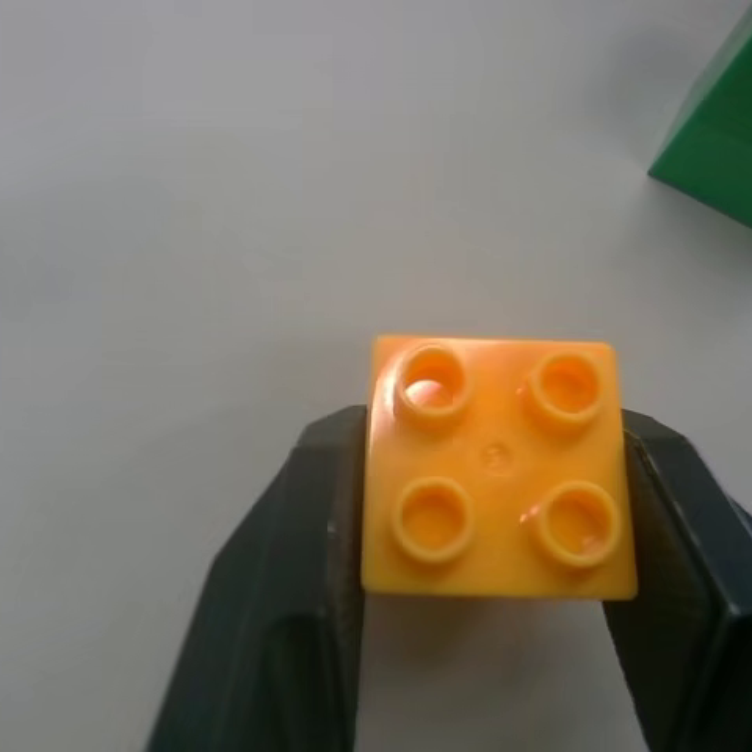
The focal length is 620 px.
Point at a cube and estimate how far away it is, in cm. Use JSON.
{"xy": [497, 467], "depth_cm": 7.9}
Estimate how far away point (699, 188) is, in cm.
13.3
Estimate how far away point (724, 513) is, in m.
0.066
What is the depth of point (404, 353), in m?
0.083
